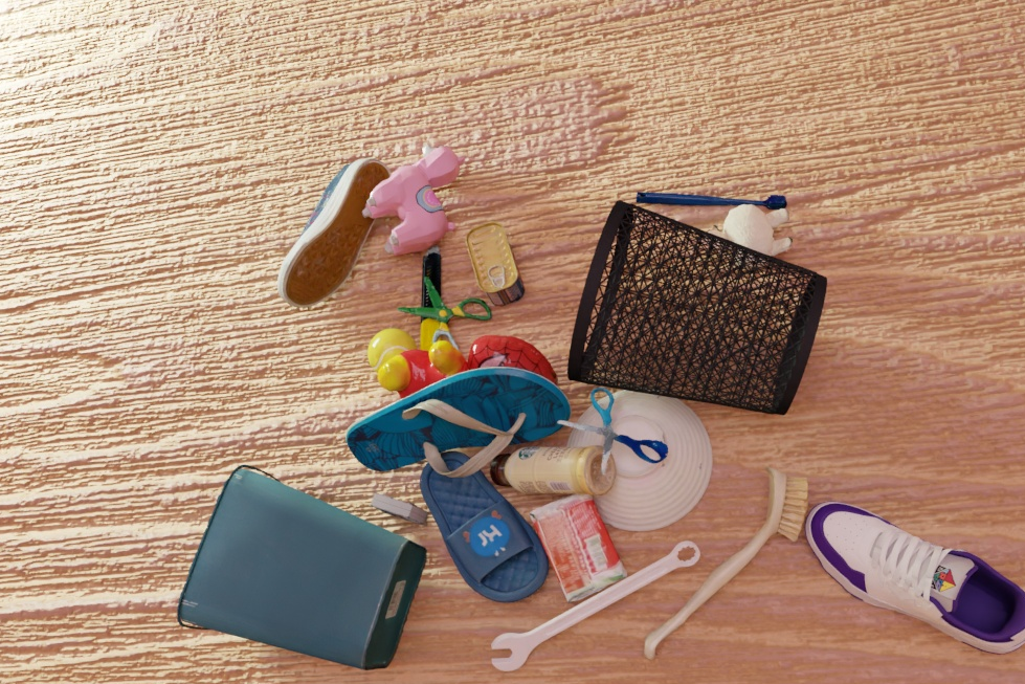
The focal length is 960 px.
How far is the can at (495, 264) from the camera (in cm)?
126.1
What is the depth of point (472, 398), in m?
1.113
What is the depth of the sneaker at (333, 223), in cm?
134.1
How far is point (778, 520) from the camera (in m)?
1.054
